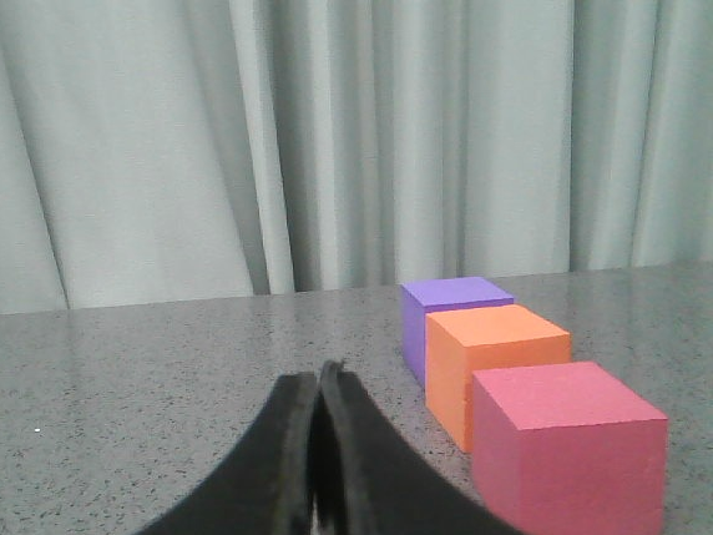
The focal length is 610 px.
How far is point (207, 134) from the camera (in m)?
0.621
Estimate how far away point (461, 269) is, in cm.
70.7
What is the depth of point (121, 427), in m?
0.384
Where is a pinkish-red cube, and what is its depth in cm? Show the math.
Pixel: (570, 454)
Endpoints: (473, 456), (665, 458)
Size in pixels = √((665 - 473)² + (458 - 456)²) = 192 px
Actual size ≈ 8.1 cm
Distance from the camera = focal length × actual size / size in pixels = 610 × 8.1 / 192 = 25.7 cm
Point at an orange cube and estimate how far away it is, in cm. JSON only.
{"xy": [473, 339], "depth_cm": 32.3}
